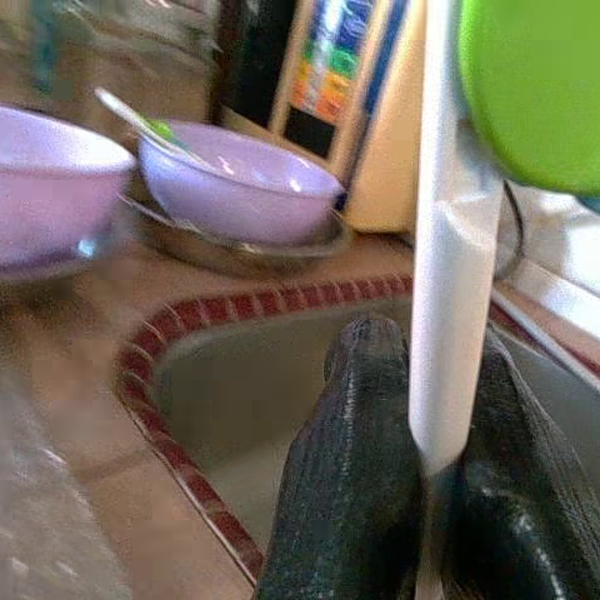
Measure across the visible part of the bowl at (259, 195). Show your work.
True size ≈ 13.0 cm
Edges: (140, 155), (330, 219)
Size in the image = √((330 − 140)² + (219 − 155)²) = 200 px
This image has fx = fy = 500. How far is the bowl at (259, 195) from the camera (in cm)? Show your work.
Distance from the camera = focal length × true size / size in the image = 500 × 13.0 / 200 = 32.5 cm
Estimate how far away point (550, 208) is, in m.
0.48
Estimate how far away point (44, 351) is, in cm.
20.6
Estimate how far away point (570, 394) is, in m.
0.39
